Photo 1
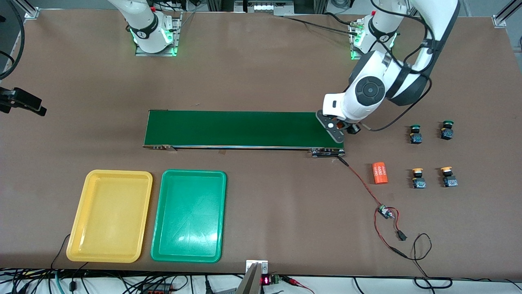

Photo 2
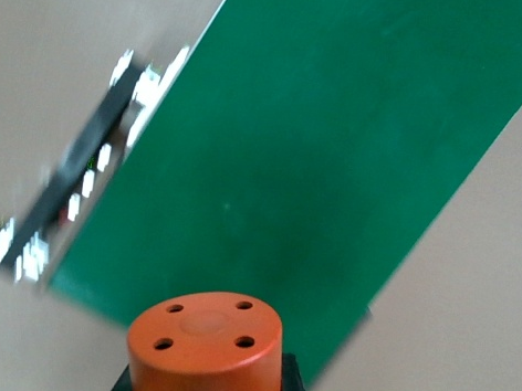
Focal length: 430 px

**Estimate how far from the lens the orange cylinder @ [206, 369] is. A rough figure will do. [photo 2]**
approximately 4 inches

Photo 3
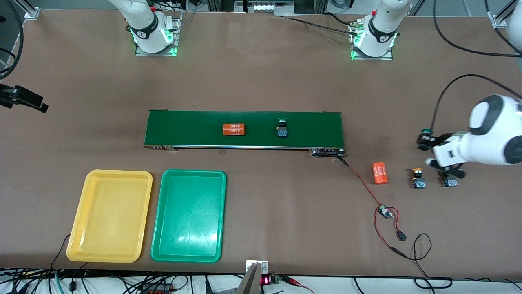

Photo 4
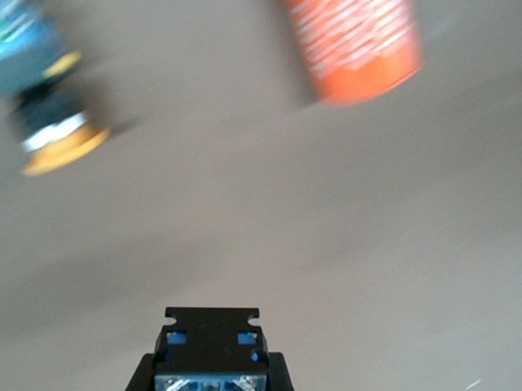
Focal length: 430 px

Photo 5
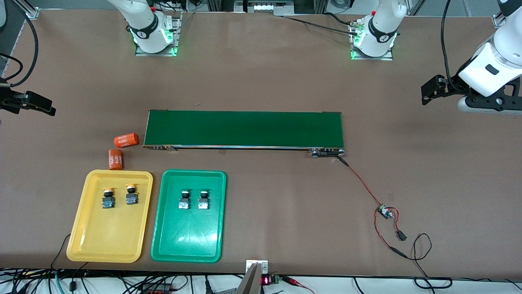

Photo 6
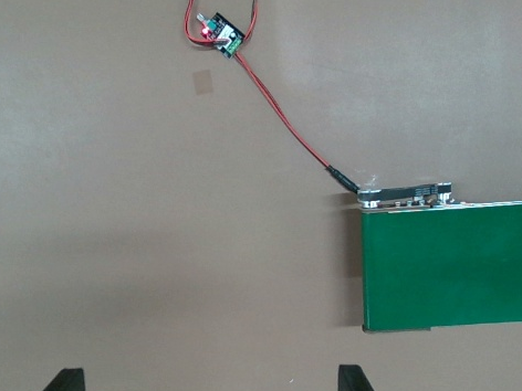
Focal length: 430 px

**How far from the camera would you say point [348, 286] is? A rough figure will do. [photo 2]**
approximately 9 inches

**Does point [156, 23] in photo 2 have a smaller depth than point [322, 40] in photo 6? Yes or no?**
yes

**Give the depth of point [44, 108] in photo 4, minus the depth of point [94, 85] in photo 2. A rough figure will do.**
-2 inches

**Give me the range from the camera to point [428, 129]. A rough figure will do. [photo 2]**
approximately 8 inches

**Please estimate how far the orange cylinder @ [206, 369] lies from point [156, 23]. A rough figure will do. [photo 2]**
approximately 8 inches

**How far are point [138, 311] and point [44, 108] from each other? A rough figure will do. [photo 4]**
approximately 6 inches

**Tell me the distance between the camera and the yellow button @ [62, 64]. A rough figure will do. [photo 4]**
approximately 8 inches

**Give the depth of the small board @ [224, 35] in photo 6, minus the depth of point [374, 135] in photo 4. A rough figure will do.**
11 inches

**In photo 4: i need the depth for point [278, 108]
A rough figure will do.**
approximately 10 inches

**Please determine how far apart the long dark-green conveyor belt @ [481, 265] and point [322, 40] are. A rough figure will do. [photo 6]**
approximately 14 inches

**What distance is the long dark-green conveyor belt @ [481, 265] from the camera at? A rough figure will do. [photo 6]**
approximately 21 inches

